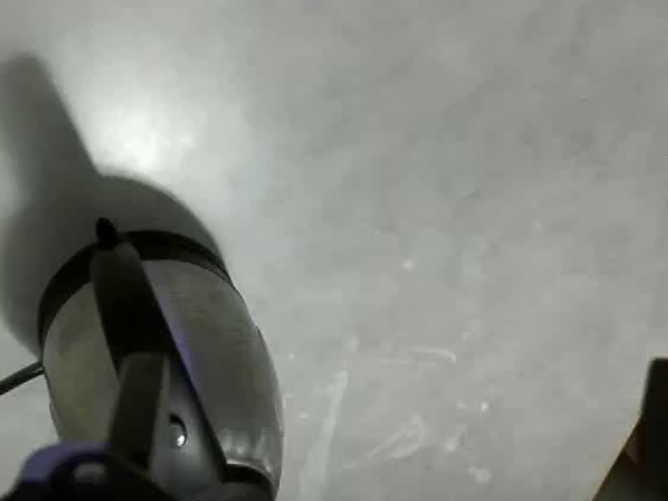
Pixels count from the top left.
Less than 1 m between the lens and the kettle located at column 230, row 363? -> Yes.
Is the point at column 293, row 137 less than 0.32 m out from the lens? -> No.
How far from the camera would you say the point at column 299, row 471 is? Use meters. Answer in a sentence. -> By my estimate, the point at column 299, row 471 is 0.830 m from the camera.
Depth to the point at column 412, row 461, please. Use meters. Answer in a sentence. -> Relative to the camera, the point at column 412, row 461 sits at a depth of 0.879 m.
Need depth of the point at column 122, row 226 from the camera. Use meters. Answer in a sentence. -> In camera coordinates, the point at column 122, row 226 has a depth of 0.639 m.
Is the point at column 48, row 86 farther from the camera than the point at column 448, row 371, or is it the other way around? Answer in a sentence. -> Between the point at column 48, row 86 and the point at column 448, row 371, the more distant from the lens is the point at column 448, row 371.
